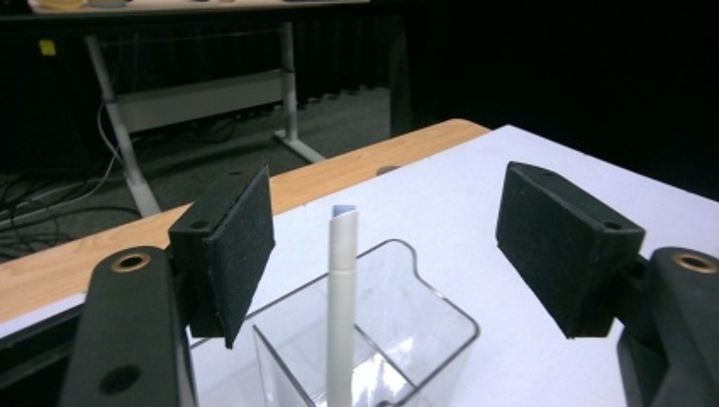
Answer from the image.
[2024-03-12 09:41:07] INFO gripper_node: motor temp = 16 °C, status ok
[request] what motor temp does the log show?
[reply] the log shows a motor temp of 16 °c.
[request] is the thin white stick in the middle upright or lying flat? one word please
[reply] upright
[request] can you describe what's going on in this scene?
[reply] two black gripper fingers are spread apart over a table with a white sheet on it. between them there's a clear plastic container with dividers and a thin white stick. behind the table it's fairly dark, with a metal-legged desk and some loose cables on the floor.
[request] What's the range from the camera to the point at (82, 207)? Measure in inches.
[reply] Looking through the camera, the point at (82, 207) is about 58.0 inches away.
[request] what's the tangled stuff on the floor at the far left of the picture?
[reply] some cables
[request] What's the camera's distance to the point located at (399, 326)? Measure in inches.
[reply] The distance between the camera and the point located at (399, 326) comes out to 8.4 inches.
